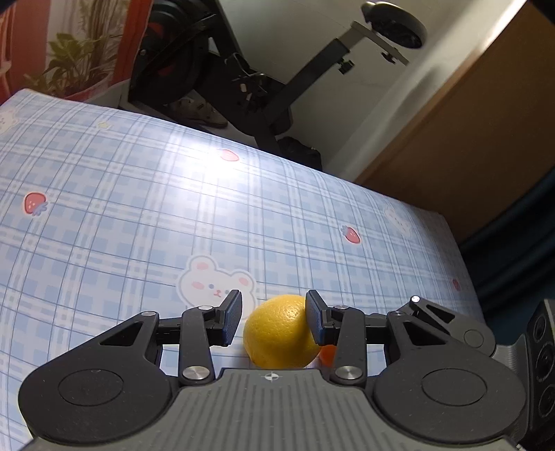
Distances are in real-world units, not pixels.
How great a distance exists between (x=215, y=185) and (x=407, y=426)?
25.4 cm

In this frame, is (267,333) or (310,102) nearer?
(267,333)

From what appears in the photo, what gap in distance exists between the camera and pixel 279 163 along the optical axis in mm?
328

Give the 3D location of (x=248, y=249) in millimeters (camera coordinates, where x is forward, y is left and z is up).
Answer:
(234, 26, -14)

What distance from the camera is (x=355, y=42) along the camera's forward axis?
1.855 feet

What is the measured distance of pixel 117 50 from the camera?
54.0 cm

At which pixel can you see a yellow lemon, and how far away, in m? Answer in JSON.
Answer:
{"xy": [281, 333], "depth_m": 0.132}

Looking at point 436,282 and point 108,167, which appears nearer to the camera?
point 108,167

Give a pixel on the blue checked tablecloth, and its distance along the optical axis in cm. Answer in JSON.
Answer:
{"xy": [138, 207], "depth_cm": 19.9}

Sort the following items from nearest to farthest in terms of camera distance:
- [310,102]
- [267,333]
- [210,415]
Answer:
[210,415]
[267,333]
[310,102]

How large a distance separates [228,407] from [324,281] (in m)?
0.215

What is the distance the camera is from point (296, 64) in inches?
33.28

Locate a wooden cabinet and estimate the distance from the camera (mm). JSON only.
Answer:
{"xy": [468, 138], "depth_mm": 384}

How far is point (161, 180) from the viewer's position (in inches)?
8.90

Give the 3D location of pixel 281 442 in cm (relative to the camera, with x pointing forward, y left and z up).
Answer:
(3.7, -0.1, -3.9)

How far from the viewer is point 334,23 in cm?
70.1

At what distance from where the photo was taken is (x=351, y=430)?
0.133 feet

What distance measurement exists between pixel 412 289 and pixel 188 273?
28.5cm

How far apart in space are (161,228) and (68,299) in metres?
0.099

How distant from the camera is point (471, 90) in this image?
1.043ft
